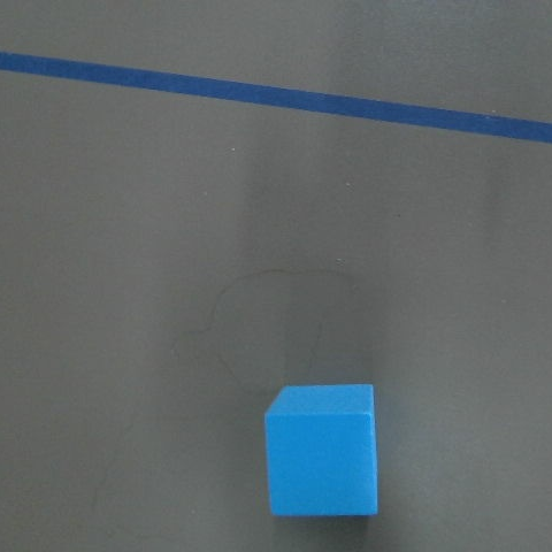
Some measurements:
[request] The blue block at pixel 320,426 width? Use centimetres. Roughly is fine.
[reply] 5
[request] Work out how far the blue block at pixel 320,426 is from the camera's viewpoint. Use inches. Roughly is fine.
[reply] 10
